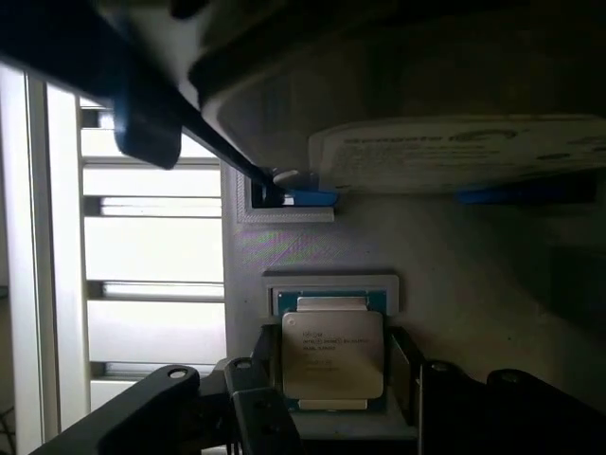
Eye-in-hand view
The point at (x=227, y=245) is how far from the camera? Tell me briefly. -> From the lens, the point at (x=227, y=245) is about 16.6 cm away.
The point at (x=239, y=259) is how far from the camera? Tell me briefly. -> From the lens, the point at (x=239, y=259) is about 16.6 cm away.
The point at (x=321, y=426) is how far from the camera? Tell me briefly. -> From the lens, the point at (x=321, y=426) is about 16.1 cm away.
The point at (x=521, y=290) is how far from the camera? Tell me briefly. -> From the lens, the point at (x=521, y=290) is about 16.3 cm away.
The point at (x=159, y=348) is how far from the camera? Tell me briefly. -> From the lens, the point at (x=159, y=348) is about 17.7 cm away.
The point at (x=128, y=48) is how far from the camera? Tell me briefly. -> From the lens, the point at (x=128, y=48) is about 3.2 cm away.
